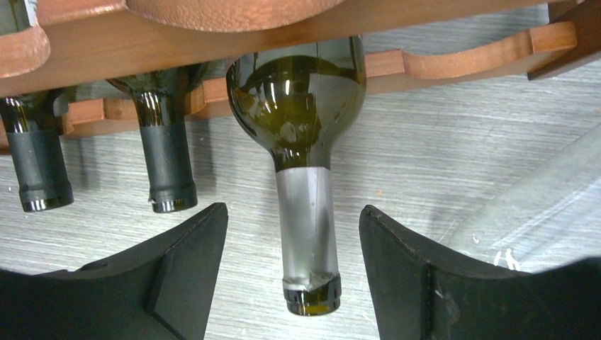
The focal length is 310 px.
If this photo were rotated 180 degrees, which side would the scalloped rail at pixel (401,71) be on, left or right?
Answer: left
If the scalloped rail at pixel (401,71) is tapped gently on its left side as the camera sees it, so it shifts a bit, are the wine bottle at pixel (27,110) and the scalloped rail at pixel (401,71) further apart or closer together afterwards?
Answer: further apart
